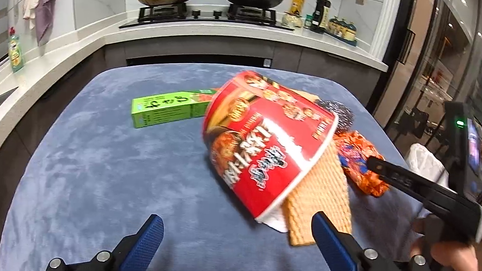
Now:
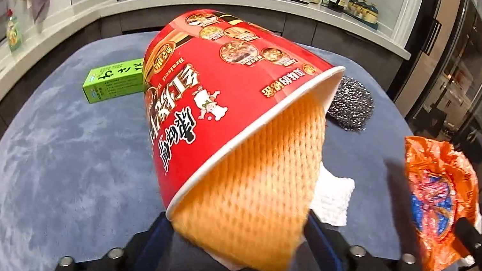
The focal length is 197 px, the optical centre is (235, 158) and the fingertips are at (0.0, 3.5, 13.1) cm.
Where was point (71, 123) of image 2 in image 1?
[123, 144]
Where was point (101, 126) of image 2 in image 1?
[157, 147]
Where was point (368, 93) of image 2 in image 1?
[350, 113]
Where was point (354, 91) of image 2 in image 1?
[338, 114]
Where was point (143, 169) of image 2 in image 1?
[207, 176]
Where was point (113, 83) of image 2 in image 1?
[160, 112]
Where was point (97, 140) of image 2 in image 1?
[158, 158]
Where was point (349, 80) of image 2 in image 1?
[334, 103]
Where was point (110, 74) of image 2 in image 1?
[156, 104]
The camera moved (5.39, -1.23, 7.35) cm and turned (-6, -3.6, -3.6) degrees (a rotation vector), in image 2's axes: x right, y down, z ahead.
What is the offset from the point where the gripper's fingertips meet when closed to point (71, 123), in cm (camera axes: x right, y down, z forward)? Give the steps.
Same point in image 1: (123, 144)
Lens distortion: too large to triangulate
Depth ≈ 16.2 cm
Right of the camera ≈ -18.5 cm
Down from the camera ≈ -3.9 cm
From the fingertips = (right, down, depth) - fingertips = (-18.5, -3.9, 16.2) - (0.0, 3.5, 13.1) = (-18.5, -7.4, 3.1) cm
If I closed now, would that point be between the fingertips? no
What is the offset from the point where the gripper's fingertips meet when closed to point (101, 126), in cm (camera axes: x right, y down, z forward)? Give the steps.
Same point in image 1: (157, 147)
Lens distortion: too large to triangulate
Depth ≈ 16.4 cm
Right of the camera ≈ -13.6 cm
Down from the camera ≈ -3.2 cm
From the fingertips = (right, down, depth) - fingertips = (-13.6, -3.2, 16.4) - (0.0, 3.5, 13.1) = (-13.6, -6.7, 3.3) cm
If I closed now, would that point be between the fingertips? no
